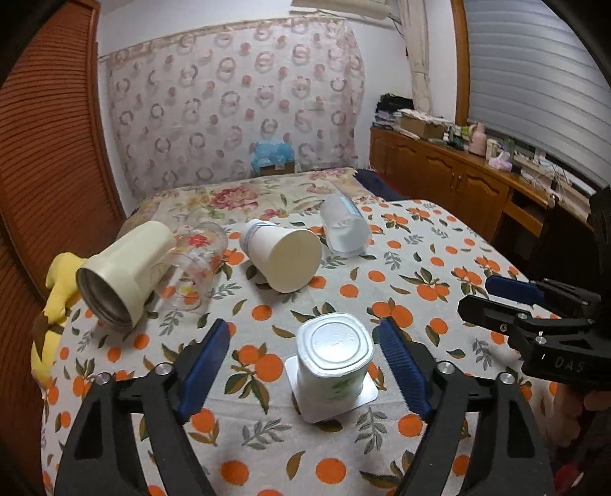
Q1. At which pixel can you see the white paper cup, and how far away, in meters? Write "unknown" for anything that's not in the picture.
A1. (283, 256), 0.2 meters

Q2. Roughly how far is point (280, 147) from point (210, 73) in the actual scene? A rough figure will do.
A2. Taking depth into account, point (280, 147) and point (210, 73) are 1.0 meters apart.

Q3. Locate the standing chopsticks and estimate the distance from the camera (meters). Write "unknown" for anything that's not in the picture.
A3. unknown

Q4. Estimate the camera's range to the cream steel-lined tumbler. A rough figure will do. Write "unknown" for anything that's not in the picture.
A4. Relative to the camera, the cream steel-lined tumbler sits at a depth of 0.2 meters.

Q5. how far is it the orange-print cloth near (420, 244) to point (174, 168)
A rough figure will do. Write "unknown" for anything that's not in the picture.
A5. The direct distance between the orange-print cloth near (420, 244) and point (174, 168) works out to 2.1 meters.

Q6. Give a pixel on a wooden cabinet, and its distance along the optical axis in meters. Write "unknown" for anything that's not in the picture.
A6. (458, 183), 1.2 meters

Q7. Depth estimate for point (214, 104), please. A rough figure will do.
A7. From the viewpoint of this photo, point (214, 104) is 1.6 meters away.

